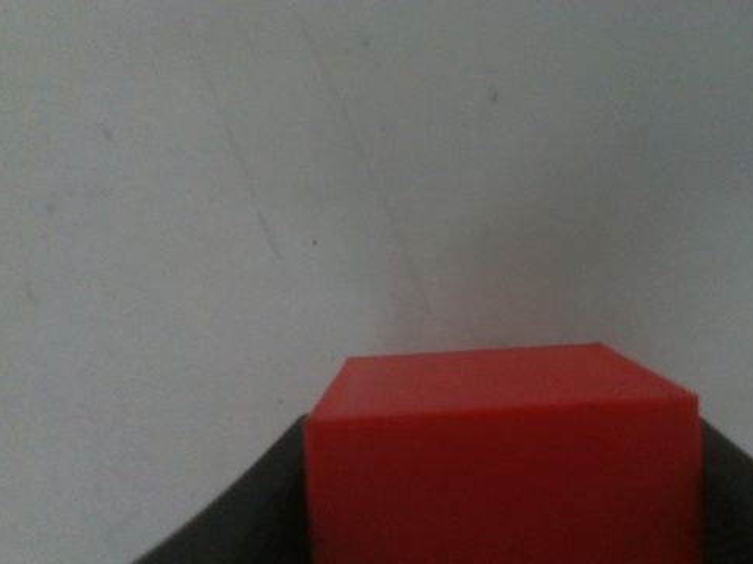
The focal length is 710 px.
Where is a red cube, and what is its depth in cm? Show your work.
Pixel: (510, 455)
Edges: (308, 454), (700, 454)
Size in the image = 700 - 308 = 392 px
Real size ≈ 5.3 cm
Distance from the camera = focal length × real size / size in the image = 710 × 5.3 / 392 = 9.6 cm
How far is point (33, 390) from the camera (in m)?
0.154
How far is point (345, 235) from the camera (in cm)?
15.9
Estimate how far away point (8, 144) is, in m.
0.149
